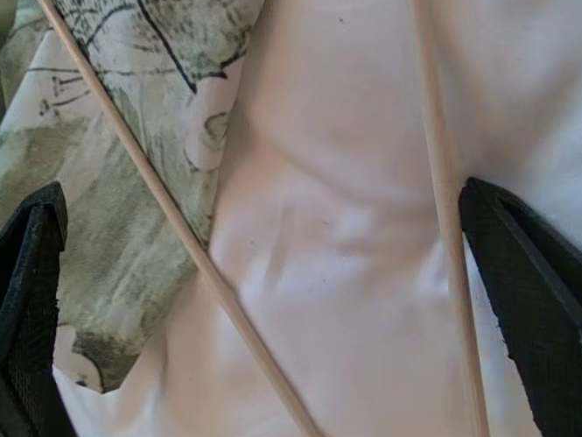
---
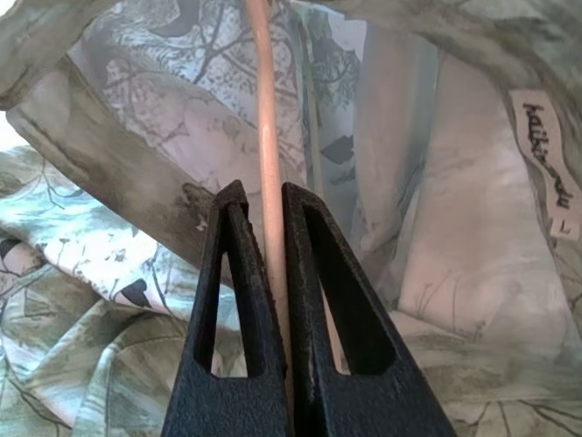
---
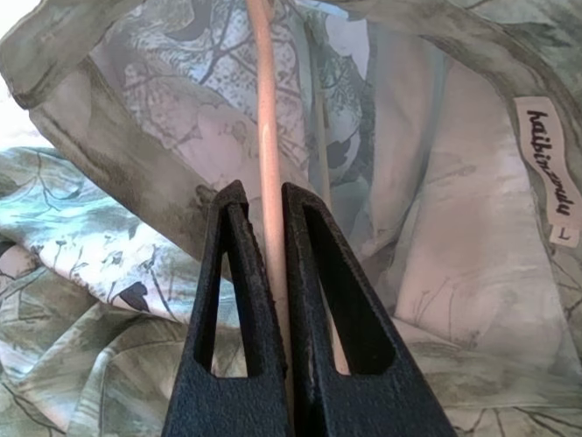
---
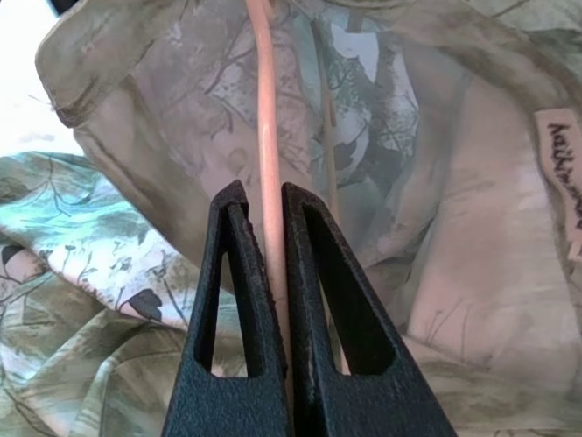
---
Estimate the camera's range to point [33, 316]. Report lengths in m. 0.304 m
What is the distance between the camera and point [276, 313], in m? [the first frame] 0.161 m
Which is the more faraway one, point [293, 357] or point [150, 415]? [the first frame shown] point [150, 415]
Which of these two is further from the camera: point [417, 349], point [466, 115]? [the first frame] point [417, 349]
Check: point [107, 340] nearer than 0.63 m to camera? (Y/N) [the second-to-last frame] Y
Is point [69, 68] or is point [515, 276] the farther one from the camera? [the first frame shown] point [69, 68]
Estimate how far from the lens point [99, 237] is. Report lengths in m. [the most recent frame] 0.323 m
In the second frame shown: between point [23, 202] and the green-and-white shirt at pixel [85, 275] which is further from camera point [23, 202]
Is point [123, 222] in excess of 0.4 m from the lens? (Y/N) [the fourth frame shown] N
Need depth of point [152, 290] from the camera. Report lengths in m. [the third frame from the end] 0.282 m
